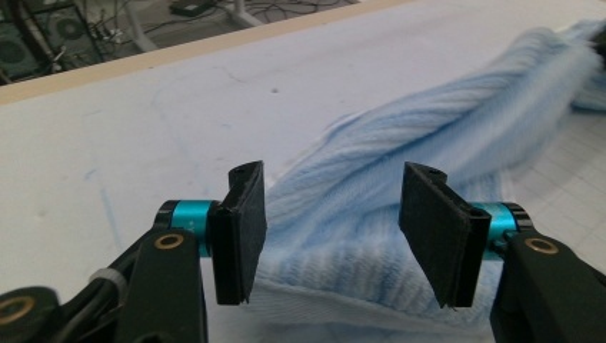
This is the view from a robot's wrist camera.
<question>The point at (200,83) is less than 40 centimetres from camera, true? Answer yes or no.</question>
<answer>Yes</answer>
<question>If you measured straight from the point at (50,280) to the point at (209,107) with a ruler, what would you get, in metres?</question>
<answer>0.151 metres</answer>
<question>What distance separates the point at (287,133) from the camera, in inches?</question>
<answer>9.0 inches</answer>
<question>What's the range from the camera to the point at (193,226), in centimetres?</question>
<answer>7.7 centimetres</answer>
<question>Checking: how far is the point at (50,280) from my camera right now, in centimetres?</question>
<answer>15.1 centimetres</answer>
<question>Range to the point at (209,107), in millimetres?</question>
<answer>249 millimetres</answer>
